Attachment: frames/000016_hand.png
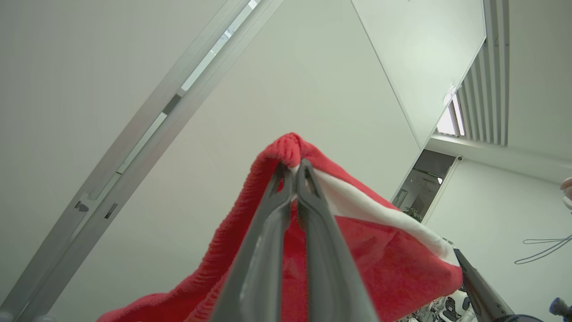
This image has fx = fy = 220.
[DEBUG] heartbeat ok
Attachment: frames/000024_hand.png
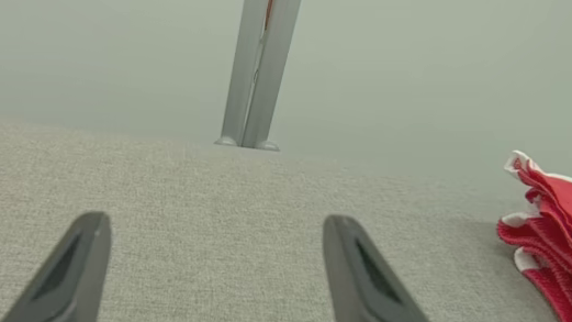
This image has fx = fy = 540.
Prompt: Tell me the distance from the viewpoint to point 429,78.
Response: 33.5 inches

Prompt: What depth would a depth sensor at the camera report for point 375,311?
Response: 3.2 inches

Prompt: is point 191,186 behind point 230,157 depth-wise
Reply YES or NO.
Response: NO

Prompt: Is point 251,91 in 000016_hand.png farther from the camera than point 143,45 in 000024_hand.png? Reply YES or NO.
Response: NO

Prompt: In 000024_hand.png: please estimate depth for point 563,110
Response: 36.7 inches

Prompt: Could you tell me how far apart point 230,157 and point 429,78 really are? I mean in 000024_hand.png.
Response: 19.3 inches

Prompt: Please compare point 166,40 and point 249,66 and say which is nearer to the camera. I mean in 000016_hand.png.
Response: point 166,40

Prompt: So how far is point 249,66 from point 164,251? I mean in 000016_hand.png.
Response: 18.5 inches

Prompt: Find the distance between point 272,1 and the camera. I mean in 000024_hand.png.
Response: 29.5 inches

